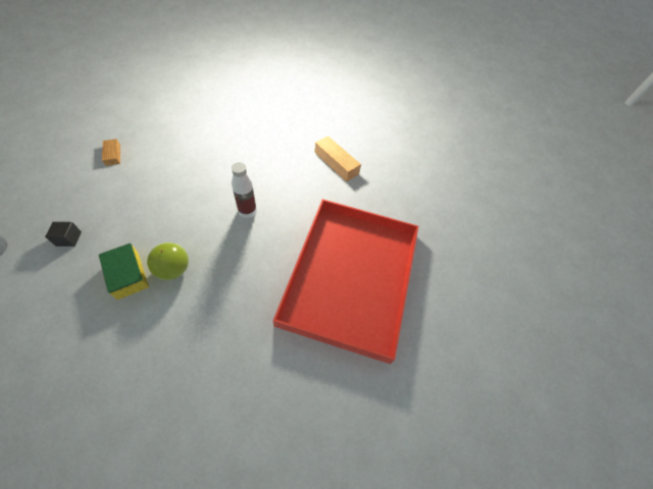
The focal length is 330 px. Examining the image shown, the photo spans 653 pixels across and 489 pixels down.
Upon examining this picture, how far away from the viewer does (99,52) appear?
1090mm

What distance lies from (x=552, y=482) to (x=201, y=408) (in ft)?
1.959

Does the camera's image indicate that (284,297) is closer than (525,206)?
Yes

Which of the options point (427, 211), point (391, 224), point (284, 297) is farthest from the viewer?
point (427, 211)

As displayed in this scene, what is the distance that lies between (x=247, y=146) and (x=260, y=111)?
0.156 m

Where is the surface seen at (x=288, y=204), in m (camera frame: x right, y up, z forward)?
(-0.094, 0.099, 0.811)

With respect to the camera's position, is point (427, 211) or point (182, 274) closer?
point (182, 274)

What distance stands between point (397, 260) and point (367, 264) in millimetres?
70

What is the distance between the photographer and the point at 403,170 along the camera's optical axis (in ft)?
2.968

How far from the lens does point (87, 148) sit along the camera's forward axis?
33.80 inches

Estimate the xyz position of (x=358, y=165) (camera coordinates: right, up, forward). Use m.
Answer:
(0.083, 0.204, 0.848)

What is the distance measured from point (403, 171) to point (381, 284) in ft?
1.176

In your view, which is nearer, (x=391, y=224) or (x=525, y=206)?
(x=391, y=224)

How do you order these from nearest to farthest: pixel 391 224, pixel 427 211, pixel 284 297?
pixel 284 297
pixel 391 224
pixel 427 211

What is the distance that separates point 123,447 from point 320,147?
74.7cm

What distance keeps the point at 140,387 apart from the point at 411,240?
0.617 meters

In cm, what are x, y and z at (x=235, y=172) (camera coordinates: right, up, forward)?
(-18.4, 14.5, 66.4)

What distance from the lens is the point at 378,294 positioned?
69.6 centimetres

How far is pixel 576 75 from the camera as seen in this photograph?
1248mm

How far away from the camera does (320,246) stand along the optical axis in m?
0.750

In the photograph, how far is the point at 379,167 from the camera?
904 millimetres

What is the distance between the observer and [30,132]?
2.861 feet

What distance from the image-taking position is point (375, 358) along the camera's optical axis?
61.9 centimetres
